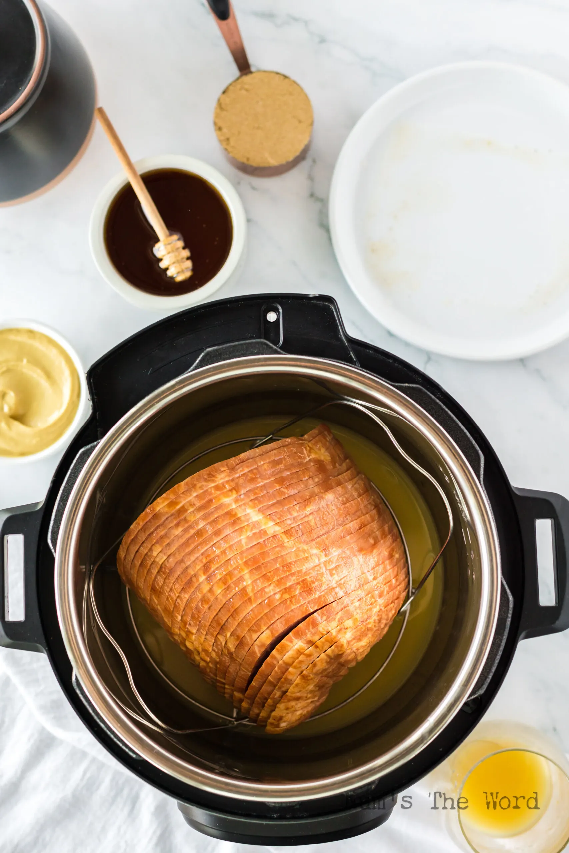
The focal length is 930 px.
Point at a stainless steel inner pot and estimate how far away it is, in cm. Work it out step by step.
Location: (243, 747)
Endpoints: (144, 399), (403, 761)
Span in pixels = √((403 - 144)² + (761 - 399)²) = 445 px
Actual span ≈ 26.4 cm
Distance from the camera = focal length × actual span / span in pixels = 930 × 26.4 / 445 = 55.2 cm
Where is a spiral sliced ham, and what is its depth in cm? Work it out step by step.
Location: (270, 573)
Endpoints: (255, 719), (286, 440)
Span in pixels = √((286 - 255)² + (719 - 440)²) = 281 px
Actual span ≈ 16.5 cm
Distance from the camera = focal length × actual span / span in pixels = 930 × 16.5 / 281 = 54.6 cm
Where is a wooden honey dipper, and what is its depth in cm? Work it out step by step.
Location: (165, 236)
Endpoints: (98, 107), (185, 279)
Span in pixels = √((185 - 98)² + (279 - 107)²) = 193 px
Actual span ≈ 12.6 cm
Distance from the camera = focal length × actual span / span in pixels = 930 × 12.6 / 193 = 60.7 cm
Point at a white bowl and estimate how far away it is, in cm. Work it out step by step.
Location: (181, 298)
Endpoints: (101, 274), (237, 194)
Span in pixels = √((237 - 101)² + (274 - 194)²) = 158 px
Actual span ≈ 10.5 cm
Distance from the camera = focal length × actual span / span in pixels = 930 × 10.5 / 158 = 61.8 cm
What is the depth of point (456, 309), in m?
0.657
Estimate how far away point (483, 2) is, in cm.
65.6
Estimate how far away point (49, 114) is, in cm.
56.3
